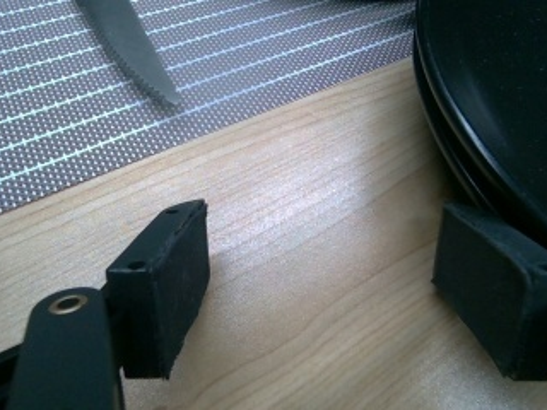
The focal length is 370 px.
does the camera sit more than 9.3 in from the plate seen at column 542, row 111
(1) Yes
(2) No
(2)
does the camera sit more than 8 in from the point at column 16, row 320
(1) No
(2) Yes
(1)
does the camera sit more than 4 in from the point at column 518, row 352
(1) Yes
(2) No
(2)
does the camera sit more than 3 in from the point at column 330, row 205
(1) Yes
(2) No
(1)
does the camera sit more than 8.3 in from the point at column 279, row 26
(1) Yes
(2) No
(2)
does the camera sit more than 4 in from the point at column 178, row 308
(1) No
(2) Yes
(1)
